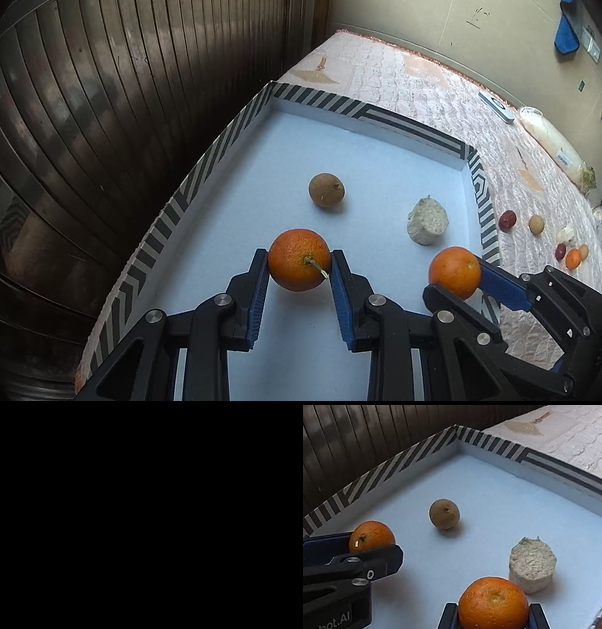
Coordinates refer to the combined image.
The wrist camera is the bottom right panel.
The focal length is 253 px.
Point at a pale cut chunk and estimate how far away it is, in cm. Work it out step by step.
Position in the image: (532, 564)
Edges: (512, 547), (551, 582)
Apparent size = √((551 − 512)² + (582 − 547)²) = 52 px
Real size ≈ 3.3 cm
Depth = focal length × real size / apparent size = 253 × 3.3 / 52 = 16.1 cm
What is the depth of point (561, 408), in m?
0.391
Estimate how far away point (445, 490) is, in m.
0.241
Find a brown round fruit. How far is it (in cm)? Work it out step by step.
Position in the image: (444, 513)
Edges: (437, 499), (451, 529)
Apparent size = √((451 − 437)² + (529 − 499)²) = 33 px
Real size ≈ 2.6 cm
Depth = focal length × real size / apparent size = 253 × 2.6 / 33 = 19.9 cm
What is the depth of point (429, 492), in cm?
24.1
